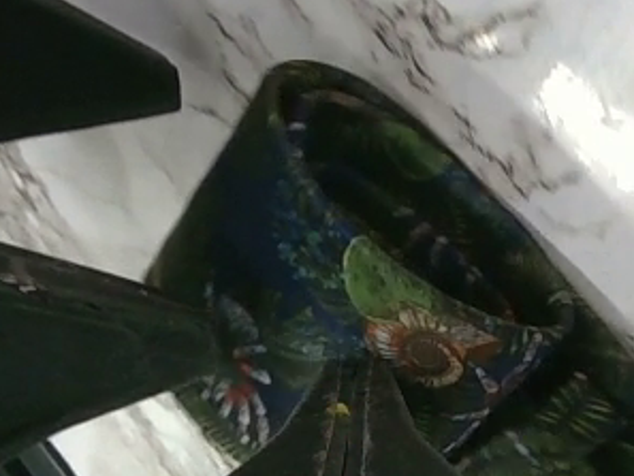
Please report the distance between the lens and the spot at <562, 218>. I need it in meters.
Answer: about 0.160 meters
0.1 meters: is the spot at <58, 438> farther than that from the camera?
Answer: yes
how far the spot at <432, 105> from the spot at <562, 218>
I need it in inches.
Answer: about 1.4 inches
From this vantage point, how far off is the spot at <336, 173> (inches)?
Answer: about 6.0 inches
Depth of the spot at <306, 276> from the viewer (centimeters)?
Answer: about 14.2 centimeters
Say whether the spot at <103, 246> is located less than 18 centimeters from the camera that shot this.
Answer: no
